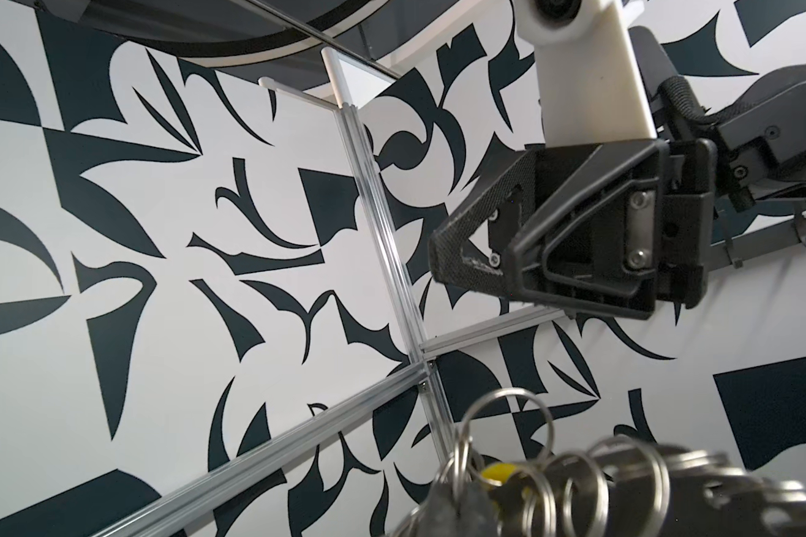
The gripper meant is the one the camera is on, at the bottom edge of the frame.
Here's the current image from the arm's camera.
Does the yellow key at <500, 472> sit on the left-hand side of the gripper in this picture? Return a boolean.
Answer:
false
